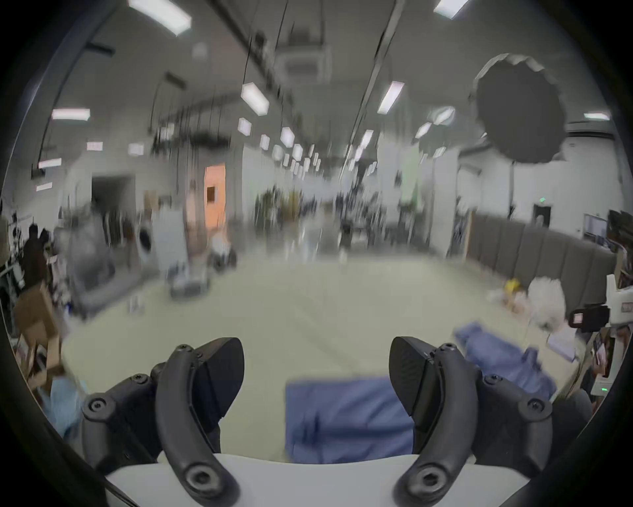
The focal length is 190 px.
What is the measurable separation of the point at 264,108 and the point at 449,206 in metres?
4.955

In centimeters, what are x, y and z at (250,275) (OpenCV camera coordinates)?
(-33.7, 10.9, 90.4)

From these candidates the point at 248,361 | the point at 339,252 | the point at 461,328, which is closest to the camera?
the point at 248,361

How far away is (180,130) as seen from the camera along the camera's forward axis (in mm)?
5041

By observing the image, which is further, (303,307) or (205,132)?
(205,132)

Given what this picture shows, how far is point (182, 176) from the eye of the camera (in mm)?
5767

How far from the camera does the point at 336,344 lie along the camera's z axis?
0.454 m

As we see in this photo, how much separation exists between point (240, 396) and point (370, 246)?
139.26 inches

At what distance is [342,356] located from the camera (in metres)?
0.412

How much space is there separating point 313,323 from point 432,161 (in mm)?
3944

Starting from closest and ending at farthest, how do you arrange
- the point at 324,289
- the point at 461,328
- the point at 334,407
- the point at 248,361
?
the point at 334,407 → the point at 248,361 → the point at 461,328 → the point at 324,289

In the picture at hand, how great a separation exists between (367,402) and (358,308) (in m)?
0.359

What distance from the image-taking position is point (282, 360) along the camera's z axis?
39.8 centimetres

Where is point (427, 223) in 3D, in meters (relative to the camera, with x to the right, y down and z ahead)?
(2.318, -0.644, 3.474)

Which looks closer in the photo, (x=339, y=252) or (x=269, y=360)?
(x=269, y=360)

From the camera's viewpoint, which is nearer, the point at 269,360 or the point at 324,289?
the point at 269,360

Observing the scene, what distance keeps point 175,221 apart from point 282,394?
2.720 meters

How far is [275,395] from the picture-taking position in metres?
0.301

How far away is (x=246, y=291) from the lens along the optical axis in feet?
2.412

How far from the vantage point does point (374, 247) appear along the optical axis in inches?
138.54

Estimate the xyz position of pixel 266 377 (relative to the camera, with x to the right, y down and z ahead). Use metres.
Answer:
(-0.112, 0.273, 0.347)

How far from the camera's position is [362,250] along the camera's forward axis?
332.2cm

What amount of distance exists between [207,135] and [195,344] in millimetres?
7239
